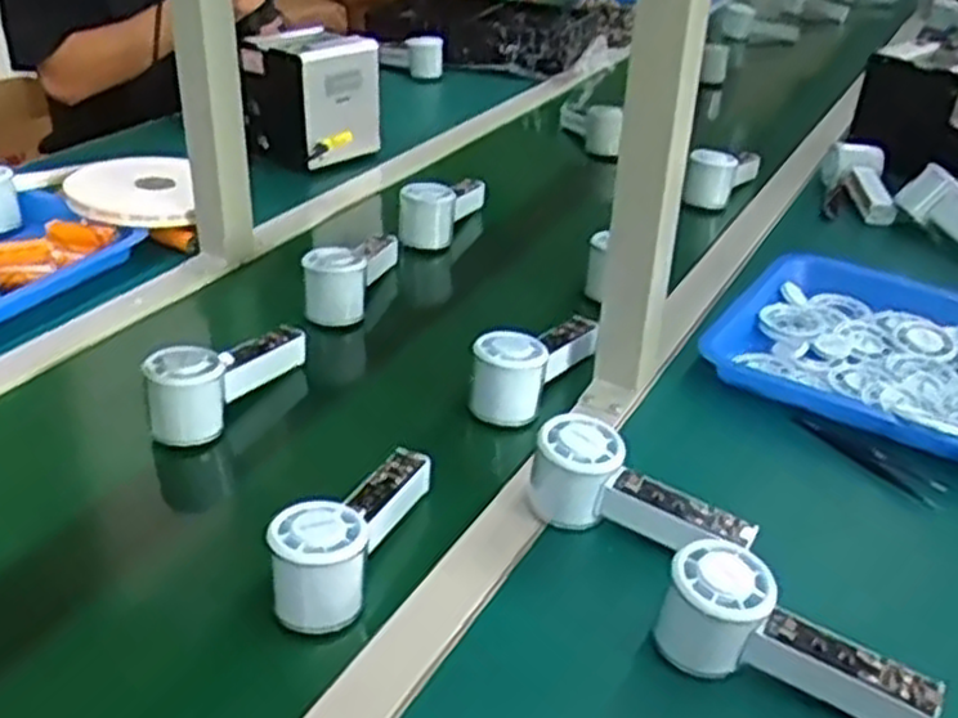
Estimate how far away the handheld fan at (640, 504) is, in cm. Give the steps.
Opposite edges: (528, 484), (758, 527)
Actual span ≈ 15.3 cm
Apparent span = √((758 − 528)² + (527 − 484)²) = 234 px
Focal length ≈ 950 px
Distance = focal length × actual span ÷ apparent span = 950 × 15.3 ÷ 234 = 62.1 cm
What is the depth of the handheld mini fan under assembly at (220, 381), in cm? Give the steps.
Opposite edges: (145, 390), (305, 360)
Actual span ≈ 12.7 cm
Apparent span = √((305 − 145)² + (390 − 360)²) = 163 px
Distance = focal length × actual span ÷ apparent span = 950 × 12.7 ÷ 163 = 74.0 cm
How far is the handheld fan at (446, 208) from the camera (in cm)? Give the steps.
Opposite edges: (399, 202), (484, 202)
Actual span ≈ 9.3 cm
Apparent span = 484 − 399 = 85 px
Distance = focal length × actual span ÷ apparent span = 950 × 9.3 ÷ 85 = 103.9 cm
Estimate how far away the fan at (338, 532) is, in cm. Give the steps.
Opposite edges: (398, 447), (293, 631)
Actual span ≈ 13.6 cm
Apparent span = √((398 − 293)² + (631 − 447)²) = 212 px
Distance = focal length × actual span ÷ apparent span = 950 × 13.6 ÷ 212 = 60.9 cm
